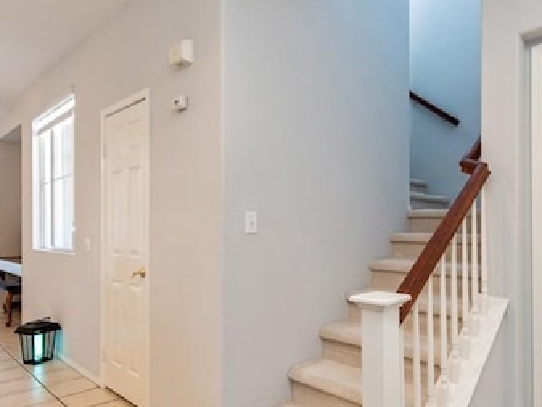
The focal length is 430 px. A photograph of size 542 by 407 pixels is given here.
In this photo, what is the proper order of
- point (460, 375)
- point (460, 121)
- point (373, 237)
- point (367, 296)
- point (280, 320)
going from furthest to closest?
point (460, 121)
point (373, 237)
point (280, 320)
point (460, 375)
point (367, 296)

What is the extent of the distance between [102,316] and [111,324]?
17 centimetres

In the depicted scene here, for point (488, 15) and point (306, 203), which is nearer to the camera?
point (488, 15)

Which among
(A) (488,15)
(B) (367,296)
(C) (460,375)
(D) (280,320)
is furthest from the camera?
(D) (280,320)

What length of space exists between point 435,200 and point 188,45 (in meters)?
2.30

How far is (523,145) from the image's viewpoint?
185cm

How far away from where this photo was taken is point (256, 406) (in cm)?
230

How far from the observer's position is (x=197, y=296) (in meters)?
2.40

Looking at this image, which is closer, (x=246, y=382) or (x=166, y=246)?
(x=246, y=382)

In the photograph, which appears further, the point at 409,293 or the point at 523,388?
the point at 523,388

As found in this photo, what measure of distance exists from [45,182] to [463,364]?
15.0 ft

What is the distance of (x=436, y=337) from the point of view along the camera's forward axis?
2.08 meters

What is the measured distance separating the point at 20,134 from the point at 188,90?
4.44 m

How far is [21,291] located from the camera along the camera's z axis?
567cm

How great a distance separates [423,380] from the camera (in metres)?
1.97

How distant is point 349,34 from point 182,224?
1.65m

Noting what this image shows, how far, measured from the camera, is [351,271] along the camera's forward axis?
2.79 metres

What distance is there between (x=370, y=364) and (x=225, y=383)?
1.10 m

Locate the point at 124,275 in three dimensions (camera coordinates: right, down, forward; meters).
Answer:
(-0.94, 0.51, 3.19)

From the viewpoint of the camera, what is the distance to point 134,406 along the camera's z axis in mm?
3054

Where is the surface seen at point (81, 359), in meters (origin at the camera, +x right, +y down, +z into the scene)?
(-1.47, 1.28, 3.82)

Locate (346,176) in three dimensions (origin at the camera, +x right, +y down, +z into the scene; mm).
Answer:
(513, -174, 2820)

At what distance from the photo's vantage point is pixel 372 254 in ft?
9.60
